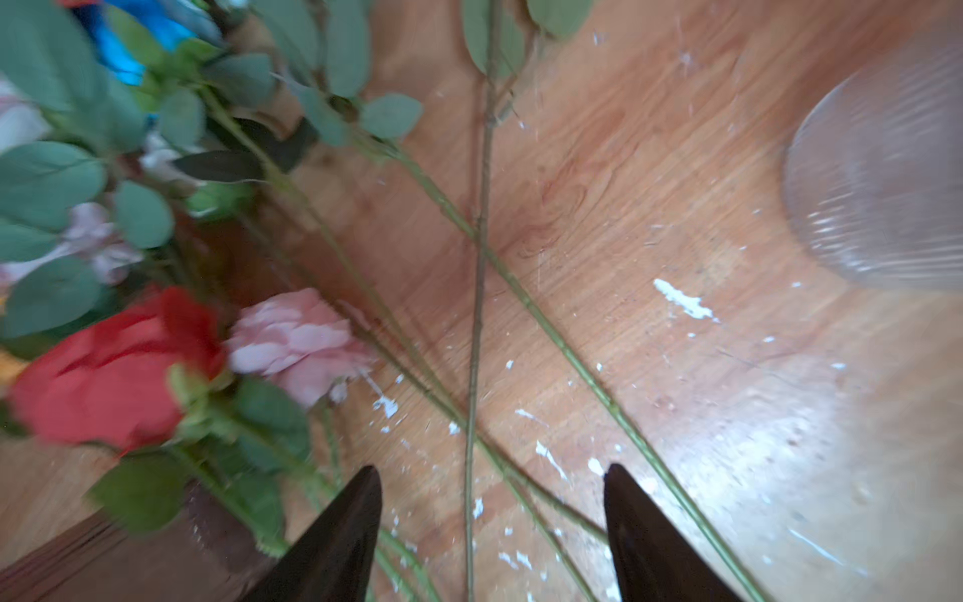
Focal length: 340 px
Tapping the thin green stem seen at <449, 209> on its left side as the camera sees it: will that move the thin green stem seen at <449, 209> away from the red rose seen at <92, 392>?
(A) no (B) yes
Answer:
(B)
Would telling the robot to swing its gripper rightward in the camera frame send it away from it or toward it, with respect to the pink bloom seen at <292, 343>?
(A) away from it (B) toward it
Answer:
(A)
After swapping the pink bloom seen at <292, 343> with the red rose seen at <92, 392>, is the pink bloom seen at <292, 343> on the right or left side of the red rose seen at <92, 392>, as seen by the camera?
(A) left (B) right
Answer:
(A)
